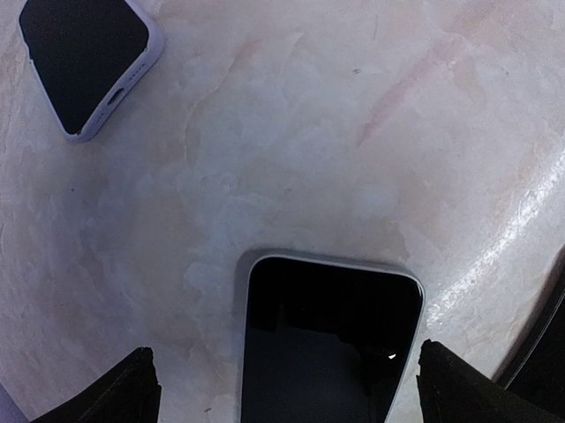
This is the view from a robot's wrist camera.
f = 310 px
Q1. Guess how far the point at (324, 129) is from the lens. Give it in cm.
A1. Roughly 12.1 cm.

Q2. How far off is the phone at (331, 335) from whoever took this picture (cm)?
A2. Roughly 11.8 cm.

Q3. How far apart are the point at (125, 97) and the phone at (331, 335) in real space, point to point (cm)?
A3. Roughly 14.8 cm.

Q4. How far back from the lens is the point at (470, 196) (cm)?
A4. Roughly 11.2 cm.

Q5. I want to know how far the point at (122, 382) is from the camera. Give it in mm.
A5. Roughly 71 mm.

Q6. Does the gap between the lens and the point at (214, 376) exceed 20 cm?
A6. Nope.

